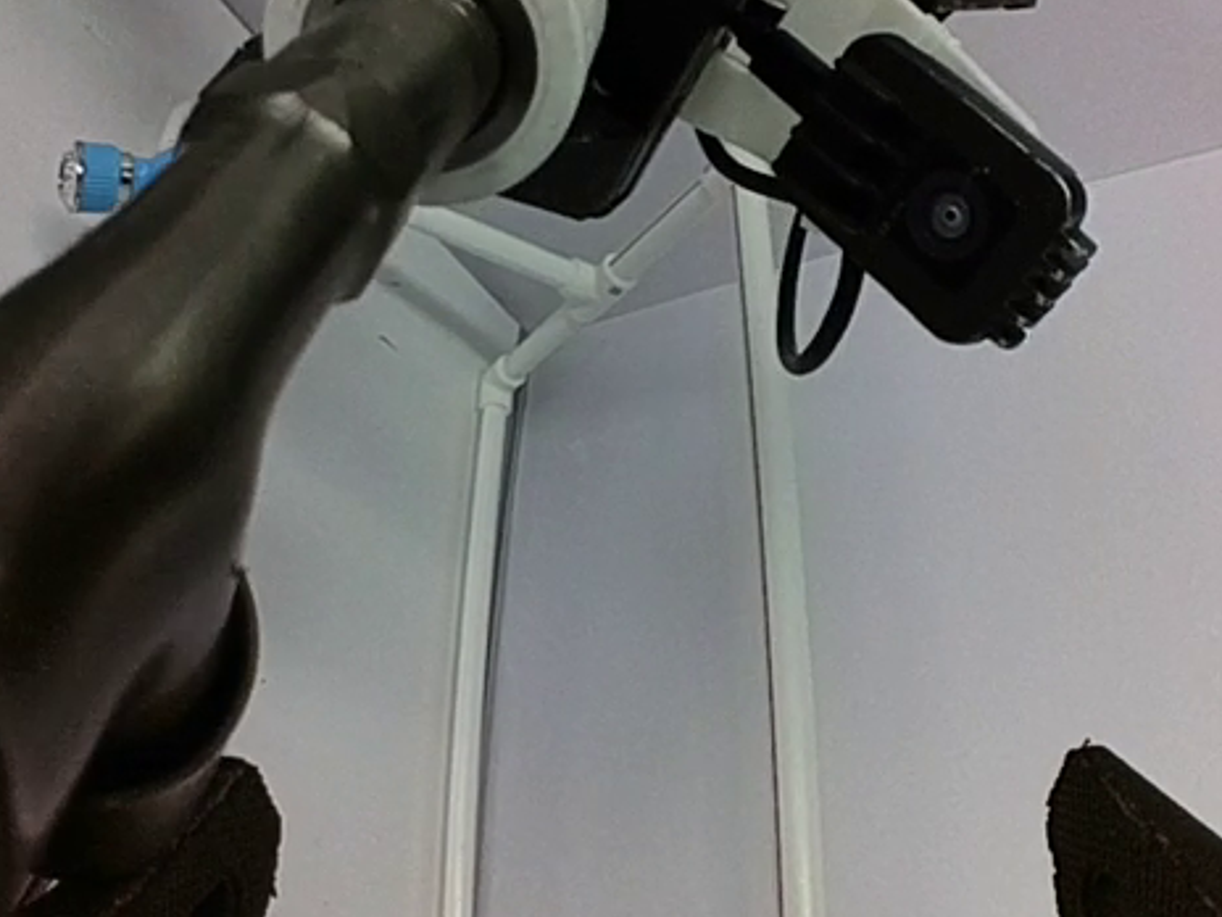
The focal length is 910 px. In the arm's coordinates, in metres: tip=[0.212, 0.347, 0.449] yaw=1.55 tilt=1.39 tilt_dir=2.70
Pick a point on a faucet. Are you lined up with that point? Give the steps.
Faucet: at (130, 407)
Spot straight below the gripper: left of the picture
Error right in the picture ≈ -0.076 m (measured parallel to the ground, though from here the point appears right of the landing spot)
Error up in the picture ≈ 0.006 m
Picture right, in the arm's axes = (cos(yaw), sin(yaw)) = (cos(1.55), sin(1.55)) = (0.021, 1.000)
Picture up, in the arm's axes = (-sin(yaw), cos(yaw)) = (-1.000, 0.021)
Move = error right × picture right + error up × picture up = -0.076 × (0.021, 1.000) + 0.006 × (-1.000, 0.021) = (-0.008, -0.076) m
Goal = tip + move = (0.212, 0.347) + (-0.008, -0.076) = (0.204, 0.271) m
Length of the move = √((-0.008)² + (-0.076)²) = 0.076 m
Lined up (within 0.02 m)? 0.076 ≥ 0.02, so no
